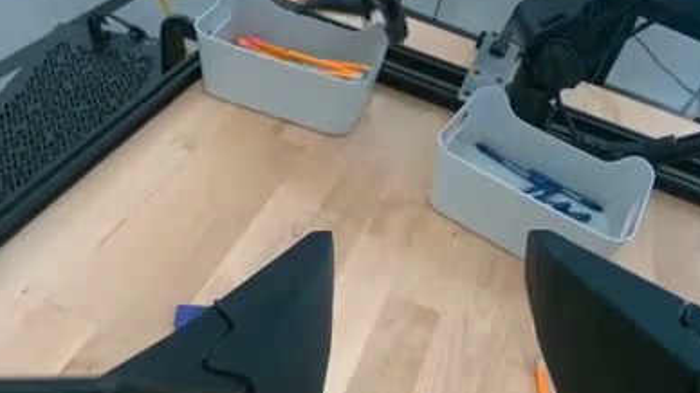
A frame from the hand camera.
The 3D distance between pixel <204, 329> and pixel <376, 9> comes to 0.578 m.
The distance from the camera to pixel <363, 219> is 0.567 m.
Between pixel <138, 42> and pixel <215, 74>, the more distant from the lens is pixel <138, 42>.
